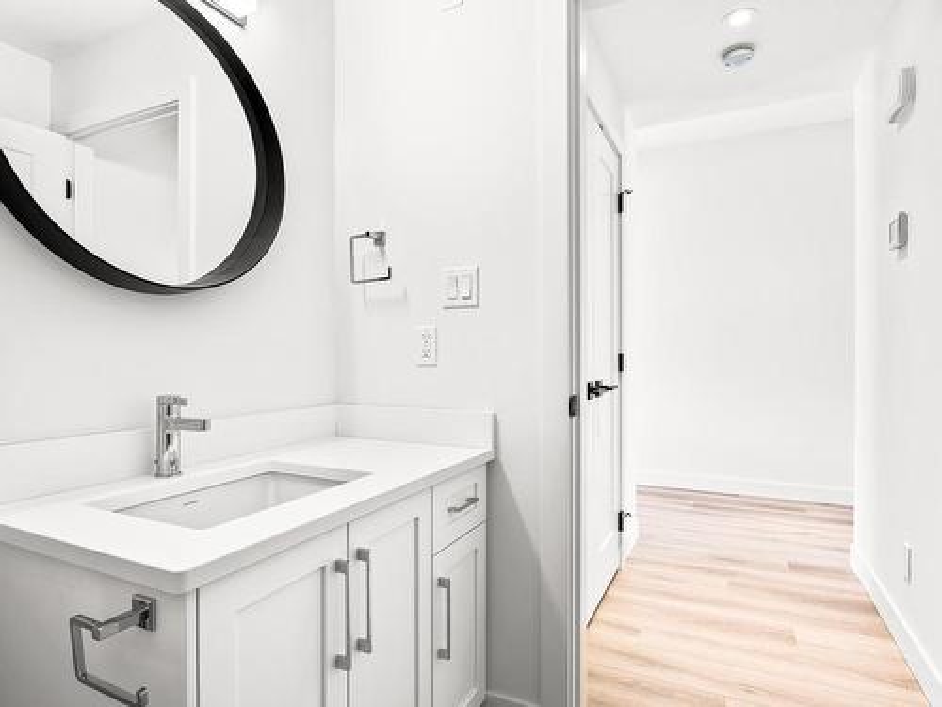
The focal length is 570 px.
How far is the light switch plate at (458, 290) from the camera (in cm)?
166.1
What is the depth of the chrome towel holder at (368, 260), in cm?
179.1
